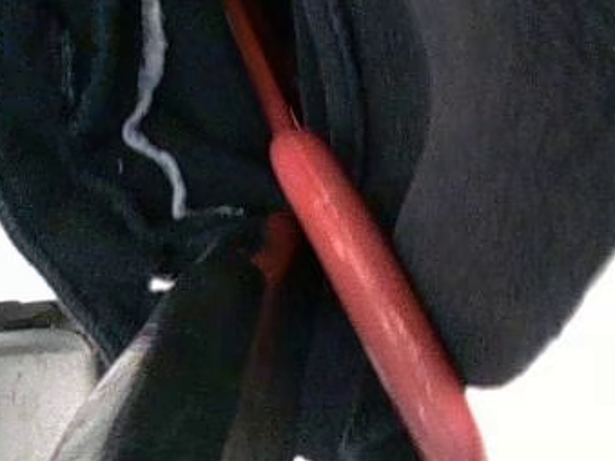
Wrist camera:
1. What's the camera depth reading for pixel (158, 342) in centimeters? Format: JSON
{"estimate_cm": 6.7}
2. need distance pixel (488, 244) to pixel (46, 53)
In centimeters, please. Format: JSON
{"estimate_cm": 6.7}
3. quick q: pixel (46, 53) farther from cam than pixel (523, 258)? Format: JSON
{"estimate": true}
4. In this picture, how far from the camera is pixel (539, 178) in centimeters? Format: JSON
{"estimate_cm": 6.5}
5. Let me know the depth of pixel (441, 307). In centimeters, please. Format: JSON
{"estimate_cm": 8.5}
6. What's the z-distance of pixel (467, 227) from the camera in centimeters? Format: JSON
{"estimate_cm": 7.6}
